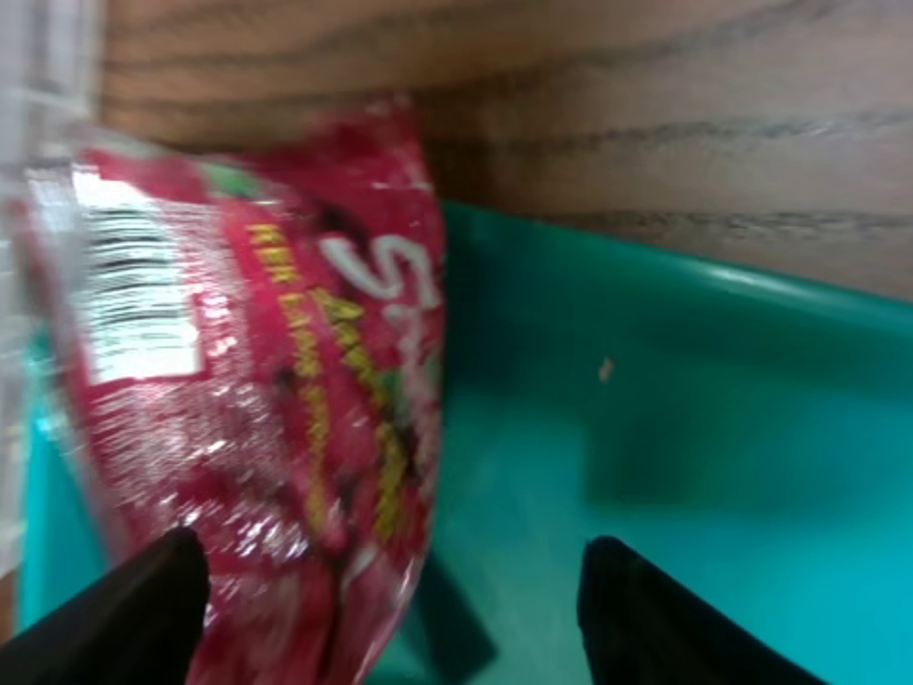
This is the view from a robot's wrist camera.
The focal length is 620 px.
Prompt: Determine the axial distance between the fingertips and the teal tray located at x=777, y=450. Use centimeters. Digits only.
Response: 1.3

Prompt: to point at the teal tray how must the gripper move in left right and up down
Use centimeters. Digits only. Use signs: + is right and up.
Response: (6.4, 1.2)

